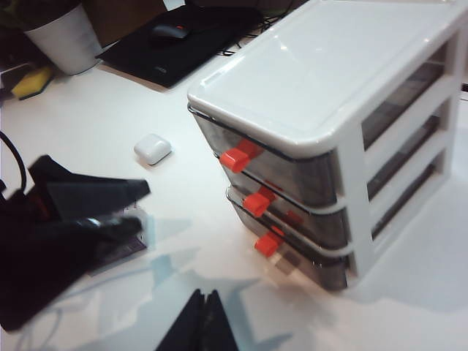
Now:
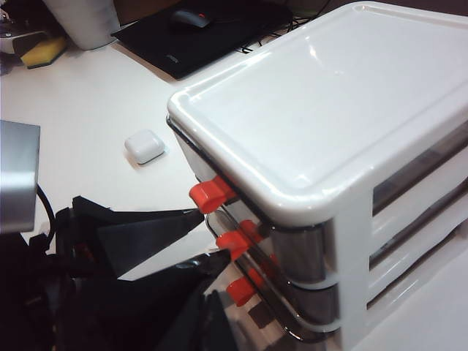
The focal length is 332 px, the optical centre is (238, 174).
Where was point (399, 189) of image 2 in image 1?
[381, 129]
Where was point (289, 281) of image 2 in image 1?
[309, 211]
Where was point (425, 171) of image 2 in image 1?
[398, 113]
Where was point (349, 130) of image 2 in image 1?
[336, 87]
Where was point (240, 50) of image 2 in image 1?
[221, 53]
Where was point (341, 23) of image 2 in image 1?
[314, 11]
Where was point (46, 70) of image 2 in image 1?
[38, 99]
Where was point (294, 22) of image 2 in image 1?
[265, 21]
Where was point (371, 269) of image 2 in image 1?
[370, 200]
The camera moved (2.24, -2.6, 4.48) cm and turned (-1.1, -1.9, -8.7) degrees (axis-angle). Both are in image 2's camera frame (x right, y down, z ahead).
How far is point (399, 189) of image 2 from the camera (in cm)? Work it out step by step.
Same point in image 1: (381, 129)
Lens distortion: small
With the camera's turn undone = (381, 129) rotated by (1.1, 1.9, 8.7) degrees = (400, 145)
Parallax in y = 145 - 189 = -44 px
Pixels from centre = 145 - 174 = -29 px
Depth = (focal length × move down - pixels from centre × move ahead) / parallax = (332 × (-2.6) - (-29) × 4.48) / (-44) = (-863.2 - (-129.92)) / (-44) = -733.28 / (-44) = 16.7 cm
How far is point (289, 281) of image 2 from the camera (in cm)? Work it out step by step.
Same point in image 1: (309, 211)
Lens distortion: small
With the camera's turn undone = (309, 211) rotated by (1.1, 1.9, 8.7) degrees = (314, 216)
Parallax in y = 216 - 281 = -65 px
Pixels from centre = 216 - 174 = 42 px
Depth = (focal length × move down - pixels from centre × move ahead) / parallax = (332 × (-2.6) - 42 × 4.48) / (-65) = (-863.2 - 188.16) / (-65) = -1051.36 / (-65) = 16.2 cm
